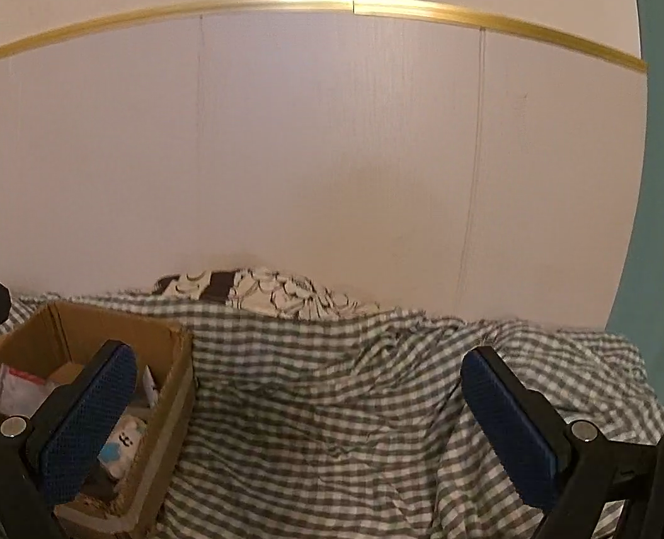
> How much more distant than the box @ column 169, row 415 is the spot at pixel column 176, row 260? No need to be exact.
About 18 cm.
> distance from camera to the checked bedcover @ column 332, row 471? No need to be exact.
Somewhere near 44 cm.
> How far off is the spot at pixel column 549, row 233 from whoever took this picture? No need to be exact.
Looks like 53 cm.
> What's the straight distance from the spot at pixel column 285, row 114 over to the box @ column 169, row 415? No need to be exact.
approx 40 cm
> What depth does the camera see the spot at pixel column 89, row 341 at? No need to be exact.
About 47 cm.
> What's the distance to the spot at pixel column 82, row 187 from the camera position? No need to be exact.
Somewhere near 52 cm.
> Say the depth of the spot at pixel column 404, row 400. No need to be exact.
About 50 cm.
> In three-dimensional space, how far apart are the checked bedcover @ column 332, row 471 and the spot at pixel column 89, row 341? No need to be exact.
Best guess: 38 cm.
